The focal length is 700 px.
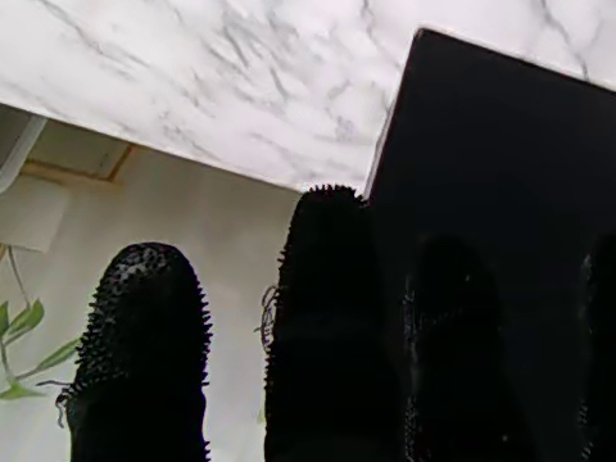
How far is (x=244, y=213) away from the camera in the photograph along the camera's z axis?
68.9 centimetres

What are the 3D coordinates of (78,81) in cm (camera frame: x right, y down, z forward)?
(-12.4, -8.5, 43.2)

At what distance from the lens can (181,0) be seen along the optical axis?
270 mm

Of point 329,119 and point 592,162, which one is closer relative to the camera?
point 592,162

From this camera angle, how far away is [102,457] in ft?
0.342

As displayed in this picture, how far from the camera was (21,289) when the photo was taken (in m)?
0.653

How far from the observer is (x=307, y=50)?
27.8cm

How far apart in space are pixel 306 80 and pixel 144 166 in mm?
407

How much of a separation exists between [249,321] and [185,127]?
0.802 ft

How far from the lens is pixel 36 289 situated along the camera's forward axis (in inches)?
25.73

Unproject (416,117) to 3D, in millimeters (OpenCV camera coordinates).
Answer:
(34, -36, 218)

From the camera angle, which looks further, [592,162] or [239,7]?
[239,7]

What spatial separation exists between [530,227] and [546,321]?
0.029m

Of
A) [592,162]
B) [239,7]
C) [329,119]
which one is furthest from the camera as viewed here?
[329,119]

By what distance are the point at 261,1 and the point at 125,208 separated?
45.6 cm

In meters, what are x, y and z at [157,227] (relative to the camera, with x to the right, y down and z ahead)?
(-0.127, -0.005, 0.678)

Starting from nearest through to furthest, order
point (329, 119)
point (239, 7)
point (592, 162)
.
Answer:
1. point (592, 162)
2. point (239, 7)
3. point (329, 119)

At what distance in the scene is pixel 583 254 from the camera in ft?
0.680

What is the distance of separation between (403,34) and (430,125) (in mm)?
39

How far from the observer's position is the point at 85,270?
66.4 cm

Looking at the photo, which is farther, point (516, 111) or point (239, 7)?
point (239, 7)

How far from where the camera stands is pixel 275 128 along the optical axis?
0.402 metres

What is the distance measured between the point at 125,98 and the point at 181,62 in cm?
10.8
